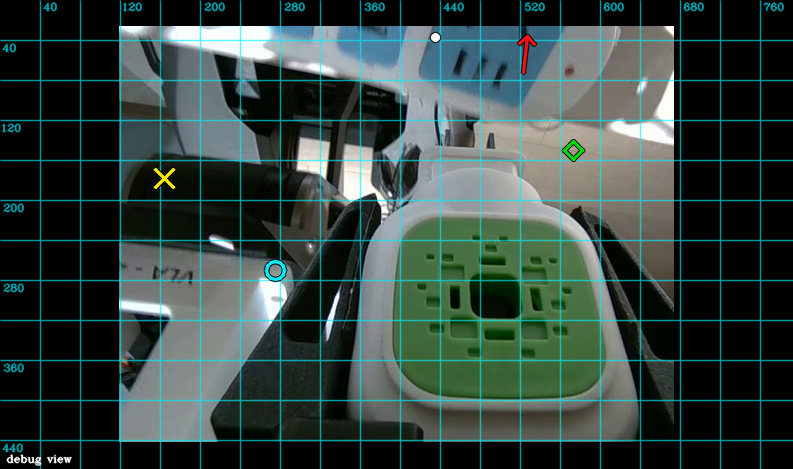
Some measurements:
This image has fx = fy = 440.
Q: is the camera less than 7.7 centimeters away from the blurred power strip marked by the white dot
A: No.
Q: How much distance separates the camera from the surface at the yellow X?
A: 42.5 centimeters.
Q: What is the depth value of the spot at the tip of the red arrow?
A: 12.4 centimeters.
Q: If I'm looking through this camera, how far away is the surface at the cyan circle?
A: 35.1 centimeters.
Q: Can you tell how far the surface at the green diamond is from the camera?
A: 109.2 centimeters.
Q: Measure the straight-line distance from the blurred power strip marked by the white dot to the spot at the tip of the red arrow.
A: 2.7 centimeters.
